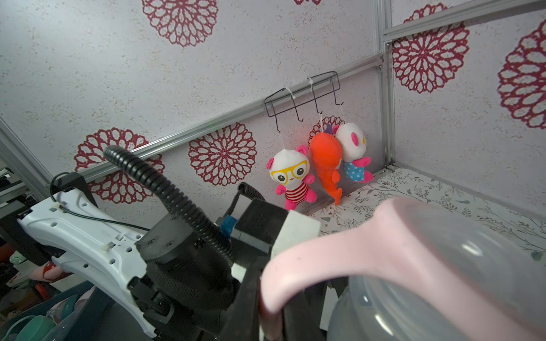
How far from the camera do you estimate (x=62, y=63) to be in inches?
16.71

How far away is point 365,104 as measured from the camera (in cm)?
67.7

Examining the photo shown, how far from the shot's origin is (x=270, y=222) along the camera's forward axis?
0.11 metres

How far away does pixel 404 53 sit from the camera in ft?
1.88

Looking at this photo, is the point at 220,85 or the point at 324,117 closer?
the point at 220,85

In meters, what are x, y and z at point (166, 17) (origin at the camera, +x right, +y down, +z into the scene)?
(-0.247, -0.330, 0.450)

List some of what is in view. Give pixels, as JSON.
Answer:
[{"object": "bottle", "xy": [413, 297]}]

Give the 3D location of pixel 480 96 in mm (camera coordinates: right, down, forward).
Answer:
(502, -158, 455)

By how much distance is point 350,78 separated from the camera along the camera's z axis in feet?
2.05

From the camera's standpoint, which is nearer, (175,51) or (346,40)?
(175,51)

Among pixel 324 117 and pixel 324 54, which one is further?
pixel 324 117

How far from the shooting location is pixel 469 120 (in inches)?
19.43

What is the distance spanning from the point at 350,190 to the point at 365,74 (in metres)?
0.37

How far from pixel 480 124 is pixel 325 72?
41.4 cm

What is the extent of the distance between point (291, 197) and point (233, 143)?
243mm

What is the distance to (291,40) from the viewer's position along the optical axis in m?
0.54

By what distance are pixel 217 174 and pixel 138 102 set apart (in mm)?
272

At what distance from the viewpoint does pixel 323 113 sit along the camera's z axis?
0.64 meters
